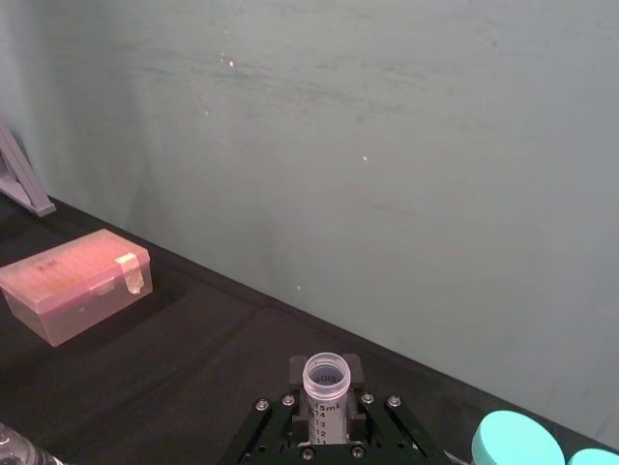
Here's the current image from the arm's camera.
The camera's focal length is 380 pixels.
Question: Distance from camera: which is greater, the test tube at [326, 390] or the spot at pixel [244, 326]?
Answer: the spot at pixel [244, 326]

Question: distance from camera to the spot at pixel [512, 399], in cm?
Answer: 73.7 centimeters

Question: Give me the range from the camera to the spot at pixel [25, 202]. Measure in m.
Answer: 0.585 meters

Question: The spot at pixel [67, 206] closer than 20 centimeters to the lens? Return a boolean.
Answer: false

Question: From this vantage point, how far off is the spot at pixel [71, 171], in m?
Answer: 1.309 meters

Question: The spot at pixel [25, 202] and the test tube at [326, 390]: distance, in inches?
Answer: 25.2 inches

